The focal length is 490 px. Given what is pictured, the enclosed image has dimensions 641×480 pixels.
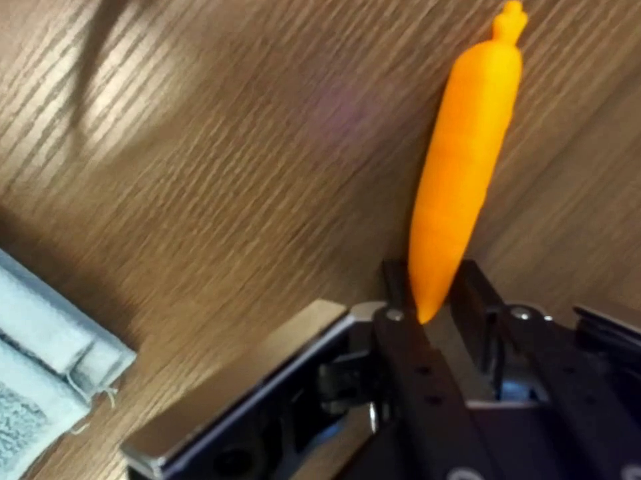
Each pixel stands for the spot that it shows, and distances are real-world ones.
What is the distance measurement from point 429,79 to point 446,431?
11.7 cm

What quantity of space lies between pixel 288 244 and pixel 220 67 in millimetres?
63

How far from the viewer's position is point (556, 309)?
7.55 inches

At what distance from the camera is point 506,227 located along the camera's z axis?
179mm

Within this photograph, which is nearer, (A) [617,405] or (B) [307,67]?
(A) [617,405]

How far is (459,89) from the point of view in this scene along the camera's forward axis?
0.148 metres

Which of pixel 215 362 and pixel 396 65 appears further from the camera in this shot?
pixel 215 362

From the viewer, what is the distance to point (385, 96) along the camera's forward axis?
0.161 m

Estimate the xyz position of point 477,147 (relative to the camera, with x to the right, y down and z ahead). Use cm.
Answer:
(4.8, -2.8, 14.7)

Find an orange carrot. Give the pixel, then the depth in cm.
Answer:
(459,154), 14.9 cm

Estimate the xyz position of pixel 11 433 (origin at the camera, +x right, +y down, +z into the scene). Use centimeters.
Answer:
(-10.1, 6.4, 16.9)

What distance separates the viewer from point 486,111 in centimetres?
14.4

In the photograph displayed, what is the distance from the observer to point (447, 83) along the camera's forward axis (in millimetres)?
158

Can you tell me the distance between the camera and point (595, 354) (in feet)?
0.370

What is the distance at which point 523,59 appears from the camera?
15.8cm

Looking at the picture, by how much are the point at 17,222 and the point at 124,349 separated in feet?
0.180

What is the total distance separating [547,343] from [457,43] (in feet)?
0.328

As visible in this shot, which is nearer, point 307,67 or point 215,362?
point 307,67
